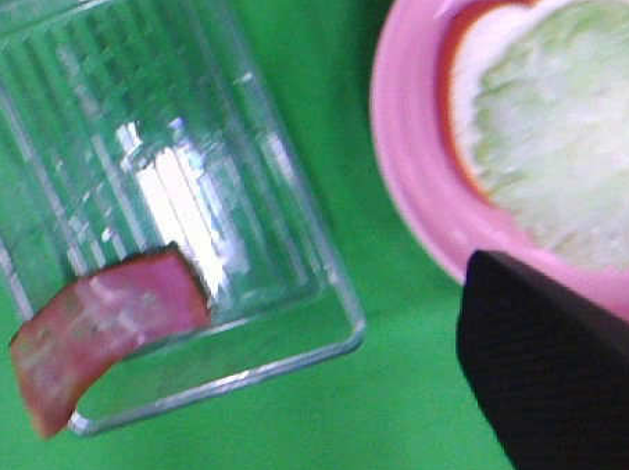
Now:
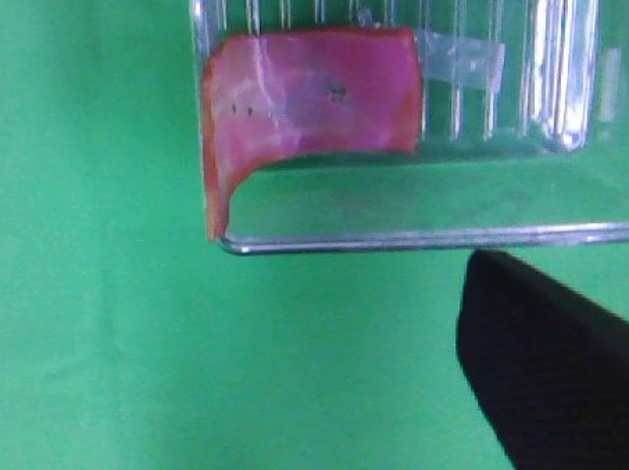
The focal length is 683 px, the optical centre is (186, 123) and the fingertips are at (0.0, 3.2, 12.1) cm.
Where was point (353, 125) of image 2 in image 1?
[168, 316]
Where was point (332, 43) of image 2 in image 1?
[131, 272]
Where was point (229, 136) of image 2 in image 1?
[74, 355]
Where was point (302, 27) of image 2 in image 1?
[112, 264]
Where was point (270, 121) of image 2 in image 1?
[112, 330]
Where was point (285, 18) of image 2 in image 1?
[100, 262]
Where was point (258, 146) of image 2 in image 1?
[107, 351]
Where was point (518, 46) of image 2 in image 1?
[252, 238]
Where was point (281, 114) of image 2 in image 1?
[120, 322]
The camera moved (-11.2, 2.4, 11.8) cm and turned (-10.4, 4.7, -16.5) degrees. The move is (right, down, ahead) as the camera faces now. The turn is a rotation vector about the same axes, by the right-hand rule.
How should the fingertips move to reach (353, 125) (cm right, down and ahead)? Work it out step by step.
Same point in image 1: (168, 316)
Lens distortion: small
Without the rotation = (168, 316) rotated by (10.4, -4.7, 16.5) degrees = (78, 169)
Disparity in x = 78 − 353 = -275 px
Pixels from centre = 78 − 186 = -108 px
Depth = (focal length × move right − pixels from centre × move ahead) / disparity = (683 × (-11.2) − (-108) × 11.8) / (-275) = (-7649.6 − (-1274.4)) / (-275) = -6375.2 / (-275) = 23.2 cm
Right of the camera = (x − centre x) × depth / focal length = (353 − 186) × 23.2 / 683 = 5.7 cm
Down from the camera = (y − centre y) × depth / focal length = (125 − 123) × 23.2 / 683 = 0.1 cm
From the fingertips = (right, down, depth) − fingertips = (5.7, 0.1, 23.2) − (0.0, 3.2, 12.1) = (5.7, -3.1, 11.1) cm
Between the fingers? no
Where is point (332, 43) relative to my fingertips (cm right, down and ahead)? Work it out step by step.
Same point in image 1: (131, 272)
Lens distortion: small
Without the rotation = (131, 272) rotated by (10.4, -4.7, 16.5) degrees = (54, 119)
Disparity in x = 54 − 332 = -278 px
Pixels from centre = 54 − 186 = -132 px
Depth = (focal length × move right − pixels from centre × move ahead) / disparity = (683 × (-11.2) − (-132) × 11.8) / (-278) = (-7649.6 − (-1557.6)) / (-278) = -6092 / (-278) = 21.9 cm
Right of the camera = (x − centre x) × depth / focal length = (332 − 186) × 21.9 / 683 = 4.7 cm
Down from the camera = (y − centre y) × depth / focal length = (43 − 123) × 21.9 / 683 = -2.6 cm
From the fingertips = (right, down, depth) − fingertips = (4.7, -2.6, 21.9) − (0.0, 3.2, 12.1) = (4.7, -5.8, 9.8) cm
Between the fingers? no
